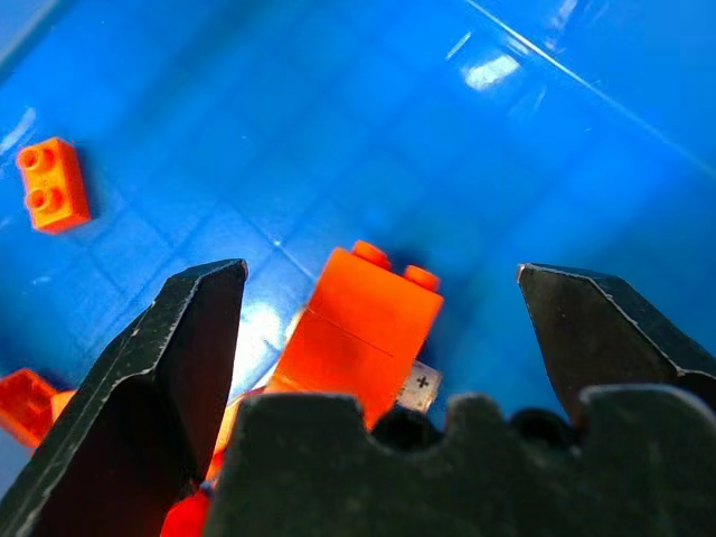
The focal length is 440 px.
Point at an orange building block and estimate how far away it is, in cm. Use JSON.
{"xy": [56, 201], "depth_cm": 16.0}
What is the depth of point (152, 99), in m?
0.17
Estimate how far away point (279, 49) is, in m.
0.16
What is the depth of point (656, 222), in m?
0.13
